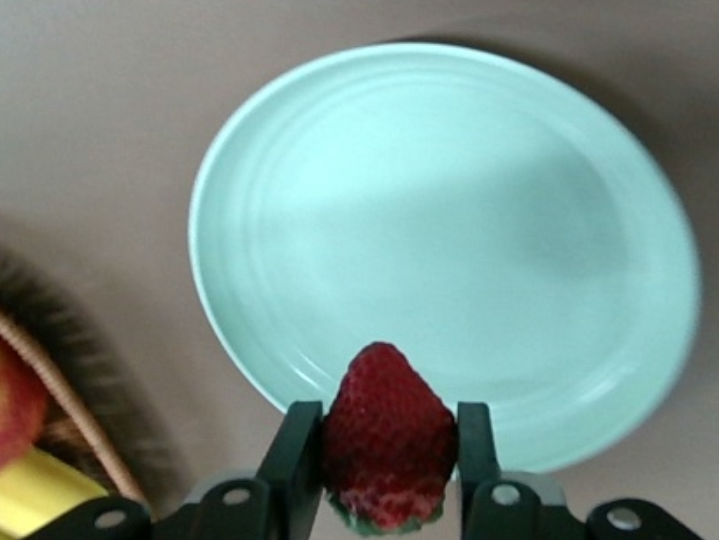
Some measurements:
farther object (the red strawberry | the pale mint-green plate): pale mint-green plate
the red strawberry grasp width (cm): 3
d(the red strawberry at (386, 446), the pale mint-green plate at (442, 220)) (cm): 14
